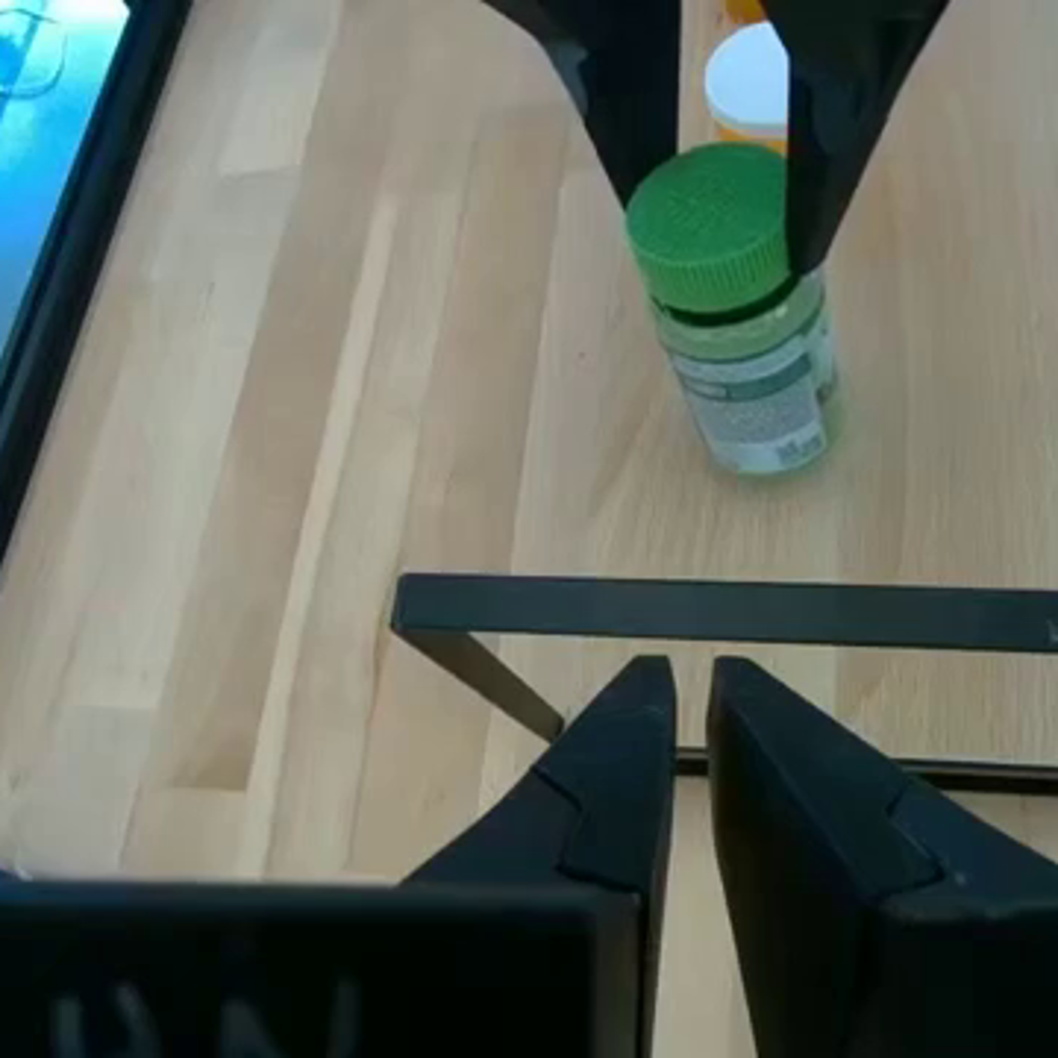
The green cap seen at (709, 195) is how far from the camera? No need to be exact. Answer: 23 centimeters
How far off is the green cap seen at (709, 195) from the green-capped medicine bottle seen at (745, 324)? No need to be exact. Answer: 3 centimeters
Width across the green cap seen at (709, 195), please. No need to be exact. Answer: 4 centimeters
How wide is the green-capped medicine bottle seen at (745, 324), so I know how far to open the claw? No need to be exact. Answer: 4 centimeters
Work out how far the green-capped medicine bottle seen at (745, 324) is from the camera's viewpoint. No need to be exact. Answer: 24 centimeters
